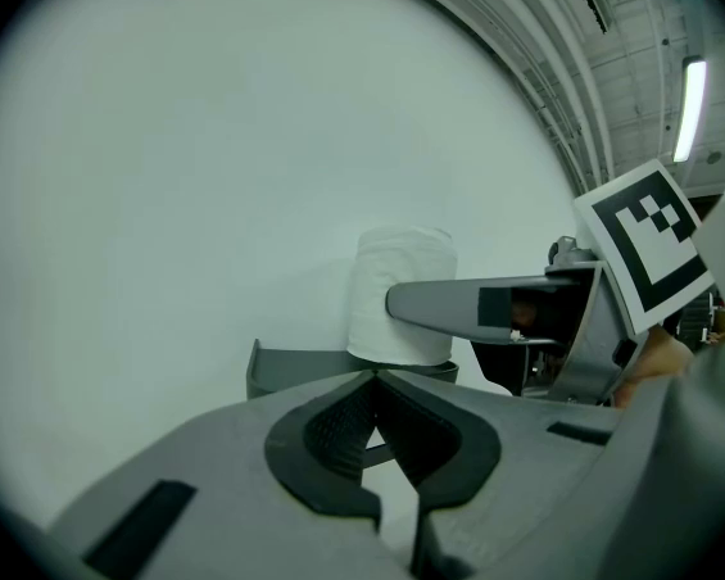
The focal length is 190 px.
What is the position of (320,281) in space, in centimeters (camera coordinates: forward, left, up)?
(19.3, 4.3, 0.8)

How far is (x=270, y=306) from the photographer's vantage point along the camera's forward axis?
17.3 centimetres

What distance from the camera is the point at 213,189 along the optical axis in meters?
0.143

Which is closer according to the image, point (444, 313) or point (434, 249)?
point (444, 313)

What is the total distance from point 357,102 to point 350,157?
10.2cm

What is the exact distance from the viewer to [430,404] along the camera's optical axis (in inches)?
2.68

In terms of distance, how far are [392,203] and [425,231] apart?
11.9 cm

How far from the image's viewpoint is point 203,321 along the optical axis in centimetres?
14.7

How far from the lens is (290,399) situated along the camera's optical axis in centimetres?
7.3

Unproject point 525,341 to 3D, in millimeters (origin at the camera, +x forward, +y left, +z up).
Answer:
(77, -80, -27)

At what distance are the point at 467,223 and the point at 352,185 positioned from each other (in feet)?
0.707

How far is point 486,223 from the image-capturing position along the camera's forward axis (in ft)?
1.066

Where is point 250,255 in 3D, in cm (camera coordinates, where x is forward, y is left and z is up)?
(16.4, 10.3, 3.0)

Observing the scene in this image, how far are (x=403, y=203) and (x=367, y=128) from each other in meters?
0.114

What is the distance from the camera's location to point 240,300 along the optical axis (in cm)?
16.2

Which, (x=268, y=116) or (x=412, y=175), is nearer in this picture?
(x=268, y=116)

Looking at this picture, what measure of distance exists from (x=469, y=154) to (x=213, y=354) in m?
0.510

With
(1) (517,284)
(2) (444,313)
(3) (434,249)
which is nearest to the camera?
(1) (517,284)

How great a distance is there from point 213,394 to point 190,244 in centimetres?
14.1

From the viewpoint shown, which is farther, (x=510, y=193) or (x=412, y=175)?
(x=510, y=193)

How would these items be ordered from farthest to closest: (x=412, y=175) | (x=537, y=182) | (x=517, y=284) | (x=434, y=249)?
(x=537, y=182) > (x=412, y=175) > (x=434, y=249) > (x=517, y=284)

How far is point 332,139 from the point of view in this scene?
0.626ft

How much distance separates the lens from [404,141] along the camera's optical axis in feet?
0.777
